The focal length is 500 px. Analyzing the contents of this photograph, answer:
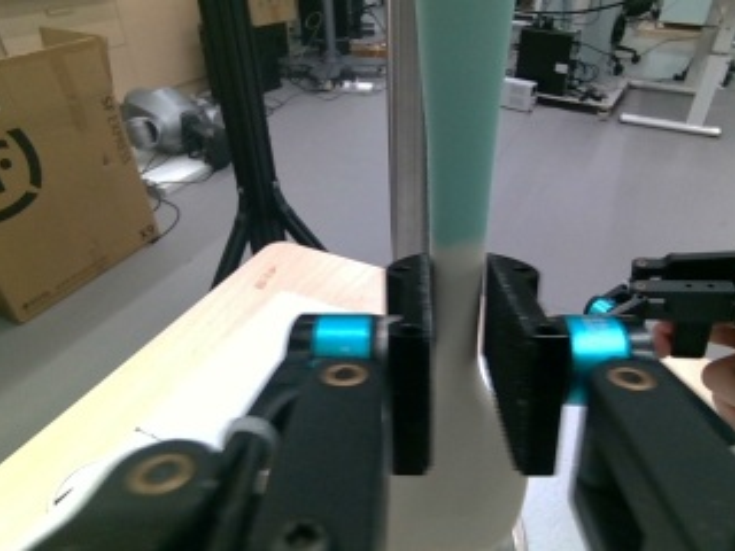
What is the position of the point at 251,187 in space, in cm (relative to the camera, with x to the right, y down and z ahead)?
(-30.5, -23.6, 136.0)

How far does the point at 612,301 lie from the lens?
0.249 m

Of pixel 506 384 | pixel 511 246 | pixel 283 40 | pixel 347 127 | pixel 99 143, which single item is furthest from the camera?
pixel 283 40

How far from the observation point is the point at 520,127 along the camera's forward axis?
9.349 feet

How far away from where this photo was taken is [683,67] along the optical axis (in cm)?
355.5

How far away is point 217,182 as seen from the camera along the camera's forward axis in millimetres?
2284

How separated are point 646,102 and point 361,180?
7.216 ft

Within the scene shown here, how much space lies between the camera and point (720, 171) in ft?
7.582

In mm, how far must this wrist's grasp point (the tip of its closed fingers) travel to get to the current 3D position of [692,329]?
198

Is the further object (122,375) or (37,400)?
(37,400)

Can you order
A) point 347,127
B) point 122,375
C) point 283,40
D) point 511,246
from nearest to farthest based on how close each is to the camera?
1. point 122,375
2. point 511,246
3. point 347,127
4. point 283,40

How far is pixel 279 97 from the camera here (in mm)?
3343

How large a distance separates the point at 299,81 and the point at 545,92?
1712 millimetres

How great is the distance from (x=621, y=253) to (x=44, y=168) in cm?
187.2

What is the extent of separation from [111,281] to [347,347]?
1.824 m

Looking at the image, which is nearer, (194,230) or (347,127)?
(194,230)

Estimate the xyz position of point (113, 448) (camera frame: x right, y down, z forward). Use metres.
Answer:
(-0.200, 0.138, 0.411)

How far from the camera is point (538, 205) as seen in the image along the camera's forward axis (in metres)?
2.086

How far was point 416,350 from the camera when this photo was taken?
7.5 cm

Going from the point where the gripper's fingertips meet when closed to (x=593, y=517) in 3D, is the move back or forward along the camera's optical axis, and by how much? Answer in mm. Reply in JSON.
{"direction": "back", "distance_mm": 46}

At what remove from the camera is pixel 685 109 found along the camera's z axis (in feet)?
9.989

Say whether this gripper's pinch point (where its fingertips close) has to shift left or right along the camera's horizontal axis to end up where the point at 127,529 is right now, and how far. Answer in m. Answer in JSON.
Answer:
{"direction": "left", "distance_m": 0.042}

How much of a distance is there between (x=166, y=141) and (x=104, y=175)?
77.5 centimetres

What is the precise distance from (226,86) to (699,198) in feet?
6.602

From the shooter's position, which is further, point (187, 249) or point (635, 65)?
point (635, 65)

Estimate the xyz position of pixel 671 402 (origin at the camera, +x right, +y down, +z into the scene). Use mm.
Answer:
(39, 16, 60)

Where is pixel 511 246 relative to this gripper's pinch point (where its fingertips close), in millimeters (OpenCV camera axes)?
(522, -116, 1724)
